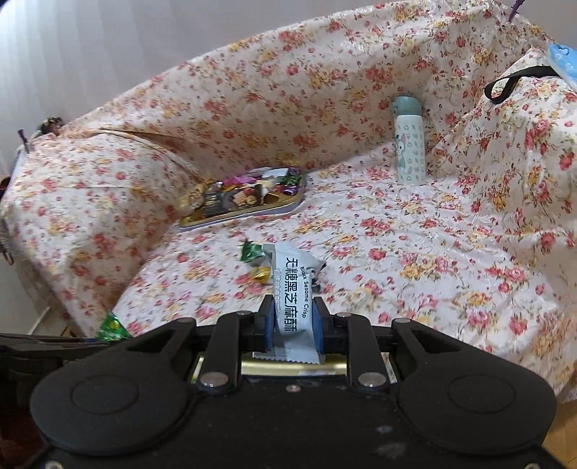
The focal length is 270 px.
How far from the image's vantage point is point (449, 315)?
26.8cm

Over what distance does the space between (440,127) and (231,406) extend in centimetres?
61.2

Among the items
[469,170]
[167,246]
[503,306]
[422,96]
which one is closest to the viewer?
[503,306]

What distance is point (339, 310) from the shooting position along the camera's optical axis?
317mm

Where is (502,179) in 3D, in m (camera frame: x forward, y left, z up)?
(0.318, -0.319, 0.087)

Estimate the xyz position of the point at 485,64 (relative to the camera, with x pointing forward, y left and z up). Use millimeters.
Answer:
(373, -404, 363)

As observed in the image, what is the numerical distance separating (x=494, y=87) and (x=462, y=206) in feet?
0.776

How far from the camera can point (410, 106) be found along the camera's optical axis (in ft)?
1.554

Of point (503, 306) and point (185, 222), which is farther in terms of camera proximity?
point (185, 222)

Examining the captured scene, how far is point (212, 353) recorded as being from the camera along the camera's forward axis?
0.067 m

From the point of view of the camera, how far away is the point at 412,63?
42.3 centimetres

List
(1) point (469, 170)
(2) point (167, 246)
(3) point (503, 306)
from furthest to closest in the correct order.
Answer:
(2) point (167, 246)
(1) point (469, 170)
(3) point (503, 306)

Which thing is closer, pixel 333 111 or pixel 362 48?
pixel 362 48

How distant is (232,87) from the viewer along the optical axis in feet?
1.768

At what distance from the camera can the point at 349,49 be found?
448 millimetres

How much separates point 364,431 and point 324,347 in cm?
5.0

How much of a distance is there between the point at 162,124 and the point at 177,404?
0.712m

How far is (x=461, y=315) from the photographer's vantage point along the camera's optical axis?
0.857ft

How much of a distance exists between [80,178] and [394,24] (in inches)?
30.76

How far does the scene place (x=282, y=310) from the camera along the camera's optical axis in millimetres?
133

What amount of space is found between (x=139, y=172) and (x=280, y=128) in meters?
0.366

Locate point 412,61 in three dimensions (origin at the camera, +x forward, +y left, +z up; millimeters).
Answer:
(420, -235, 351)

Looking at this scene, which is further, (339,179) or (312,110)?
(339,179)
